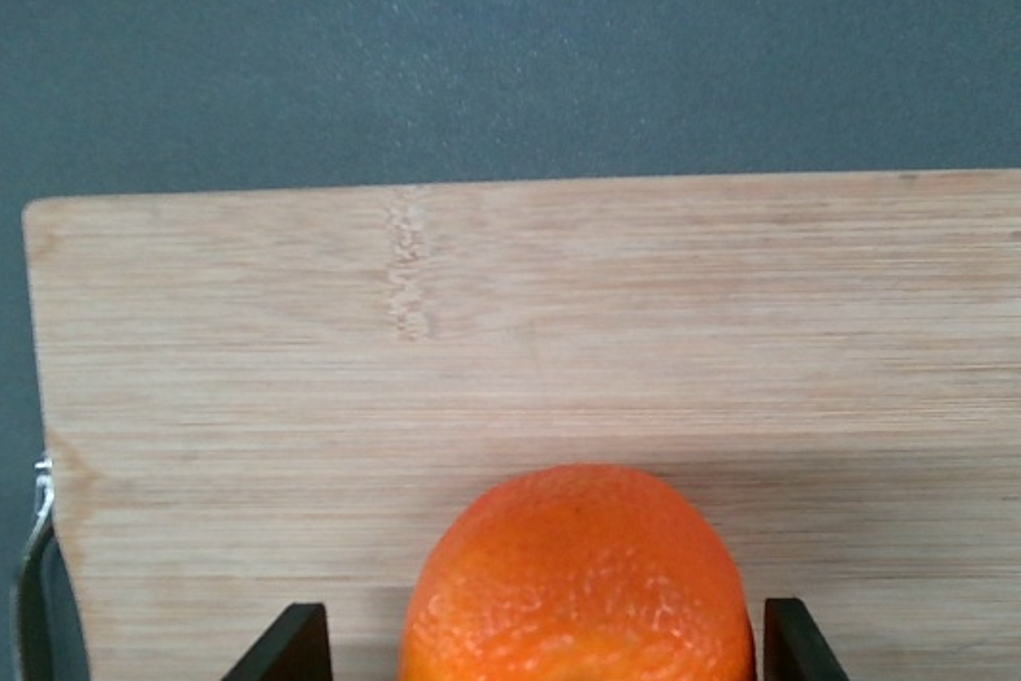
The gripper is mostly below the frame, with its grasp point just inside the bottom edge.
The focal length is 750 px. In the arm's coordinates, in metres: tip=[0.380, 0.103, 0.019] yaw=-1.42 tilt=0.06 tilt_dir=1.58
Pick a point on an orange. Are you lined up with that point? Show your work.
Orange: pixel (579, 676)
Where the gripper would land: (549, 649)
Error right in the image ~ 0.012 m
Error up in the image ~ 0.019 m, ignoring height (the point only appears below the landing spot because of the viewpoint)
Image right, in the arm's axes = (cos(yaw), sin(yaw)) = (cos(-1.42), sin(-1.42)) = (0.150, -0.989)
Image up, in the arm's axes = (-sin(yaw), cos(yaw)) = (0.989, 0.150)
Move = error right * image right + error up * image up = 0.012 * (0.150, -0.989) + 0.019 * (0.989, 0.150) = (0.021, -0.009) m
Target = tip + move = (0.380, 0.103) + (0.021, -0.009) = (0.401, 0.094) m
Distance to move = sqrt(0.021**2 + (-0.009)**2) = 0.023 m
Lined up (within 0.02 m)? 0.023 >= 0.02, so no
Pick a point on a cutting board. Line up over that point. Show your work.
Cutting board: pixel (921, 387)
Where the gripper would land: (549, 649)
Error right in the image ~ 0.083 m
Error up in the image ~ 0.055 m
Image right, in the arm's axes = (cos(yaw), sin(yaw)) = (cos(-1.42), sin(-1.42)) = (0.150, -0.989)
Image up, in the arm's axes = (-sin(yaw), cos(yaw)) = (0.989, 0.150)
Move = error right * image right + error up * image up = 0.083 * (0.150, -0.989) + 0.055 * (0.989, 0.150) = (0.067, -0.074) m
Target = tip + move = (0.380, 0.103) + (0.067, -0.074) = (0.447, 0.029) m
Distance to move = sqrt(0.067**2 + (-0.074)**2) = 0.100 m
Lined up to begin with (within 0.02 m)? 0.100 >= 0.02, so no
